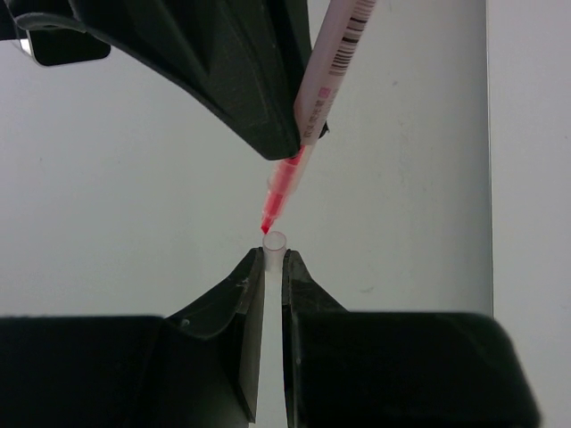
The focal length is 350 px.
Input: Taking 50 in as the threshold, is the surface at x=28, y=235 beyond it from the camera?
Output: No
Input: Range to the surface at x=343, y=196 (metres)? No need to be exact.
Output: 0.67 m
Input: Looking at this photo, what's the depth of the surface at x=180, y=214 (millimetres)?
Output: 703 mm
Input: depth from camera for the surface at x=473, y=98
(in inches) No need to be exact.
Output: 24 in
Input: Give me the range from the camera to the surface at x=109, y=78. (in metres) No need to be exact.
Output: 0.70 m
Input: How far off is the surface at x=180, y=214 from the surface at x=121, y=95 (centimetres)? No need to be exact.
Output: 27 cm
